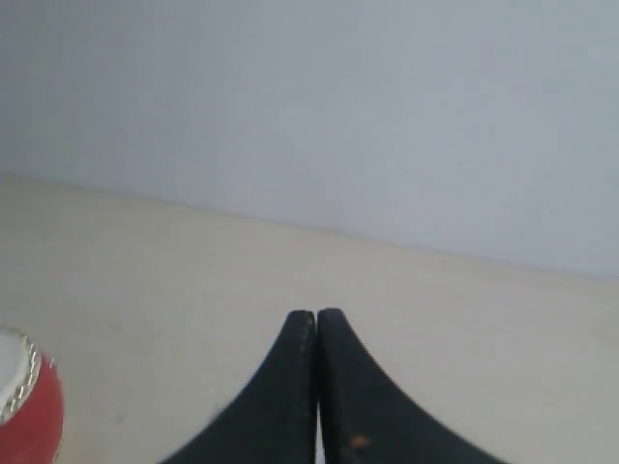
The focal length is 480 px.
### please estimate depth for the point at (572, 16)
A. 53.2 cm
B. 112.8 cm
A.

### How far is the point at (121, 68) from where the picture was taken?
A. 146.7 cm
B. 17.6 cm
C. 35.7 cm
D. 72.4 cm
D.

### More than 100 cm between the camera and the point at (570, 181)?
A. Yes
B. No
B.

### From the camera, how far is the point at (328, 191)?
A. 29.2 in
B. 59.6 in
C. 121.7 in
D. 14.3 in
A.

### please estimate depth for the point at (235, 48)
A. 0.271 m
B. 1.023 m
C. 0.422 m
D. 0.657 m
D.

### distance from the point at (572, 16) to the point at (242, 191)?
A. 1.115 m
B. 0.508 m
B.

